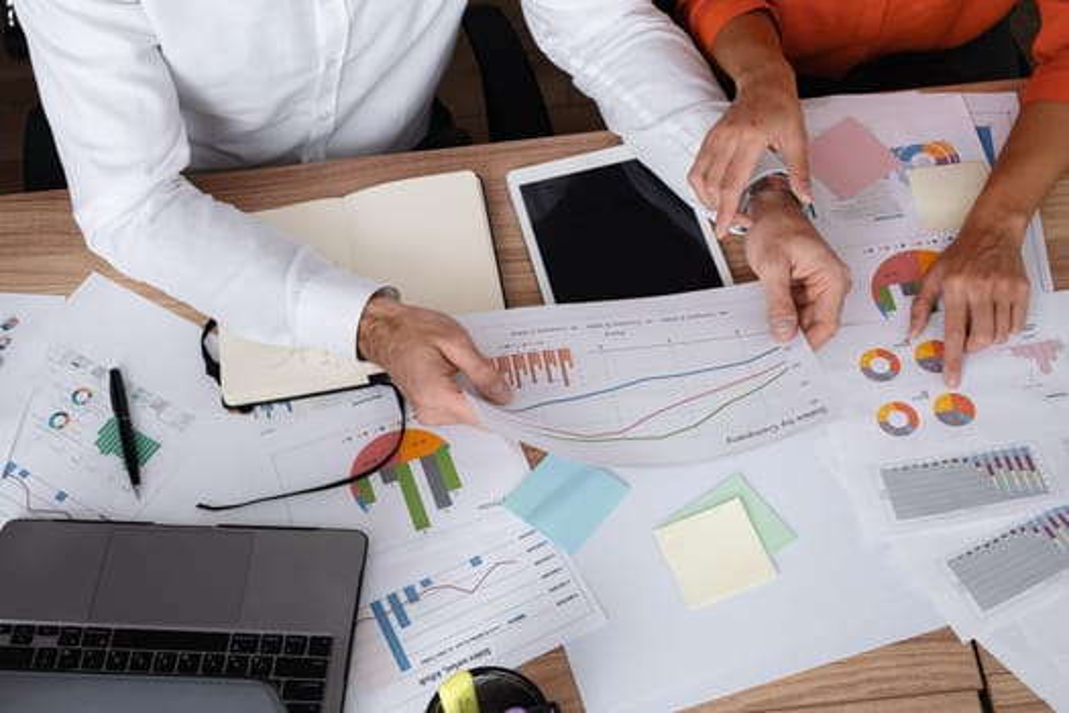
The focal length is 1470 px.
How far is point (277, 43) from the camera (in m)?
1.38
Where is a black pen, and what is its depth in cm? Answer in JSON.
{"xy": [125, 428], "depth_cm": 129.2}
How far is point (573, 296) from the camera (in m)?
1.37
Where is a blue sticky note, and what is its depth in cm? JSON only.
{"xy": [567, 500], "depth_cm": 127.3}
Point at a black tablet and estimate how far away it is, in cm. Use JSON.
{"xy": [611, 231], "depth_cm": 140.3}
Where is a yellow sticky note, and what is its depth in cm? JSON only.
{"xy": [715, 553], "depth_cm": 125.3}
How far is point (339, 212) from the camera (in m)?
1.40
